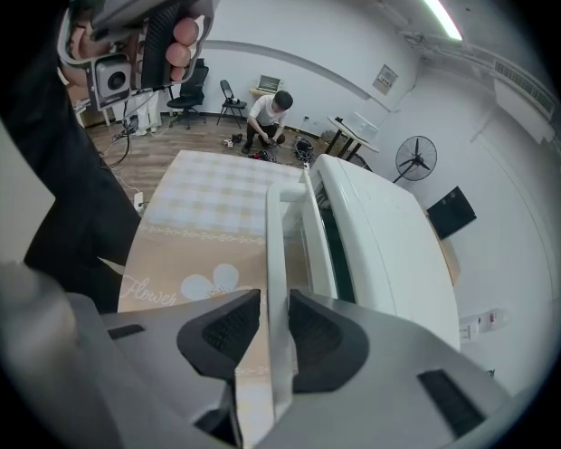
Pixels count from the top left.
Camera distance of the spot at (204, 277), in m? Format: JSON
=> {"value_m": 0.28}
Camera distance of the spot at (384, 118), in m? Format: JSON
=> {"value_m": 2.23}
Camera distance of the spot at (250, 134), in m? Format: JSON
=> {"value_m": 1.64}
Camera distance of the spot at (234, 123), in m? Format: JSON
=> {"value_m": 2.20}
Camera distance of the spot at (366, 248), in m? Format: JSON
=> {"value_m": 0.10}
Camera distance of the spot at (182, 300), in m? Format: JSON
=> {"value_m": 0.24}
Find the real distance, not the image one, between the spot at (366, 248) and the spot at (204, 277). Use m. Format: JSON
=> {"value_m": 0.32}
what is distance of the spot at (394, 147) to the camera
Use m. Format: JSON
=> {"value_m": 2.21}
